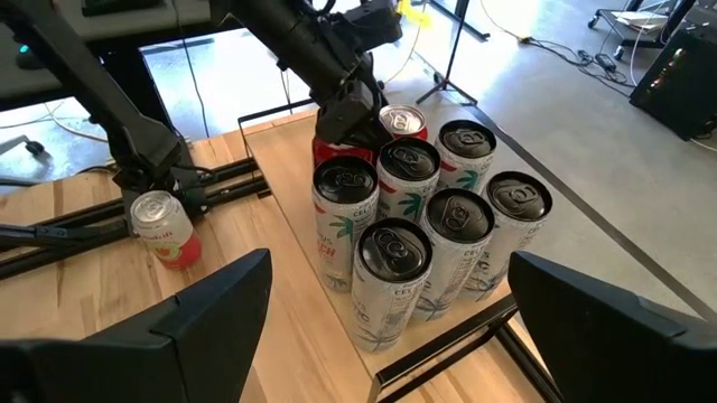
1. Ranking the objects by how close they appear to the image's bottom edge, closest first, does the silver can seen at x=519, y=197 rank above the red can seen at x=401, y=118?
yes
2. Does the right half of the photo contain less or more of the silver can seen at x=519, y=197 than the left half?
more
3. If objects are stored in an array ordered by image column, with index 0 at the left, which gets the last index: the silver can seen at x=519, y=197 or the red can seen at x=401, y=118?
the silver can
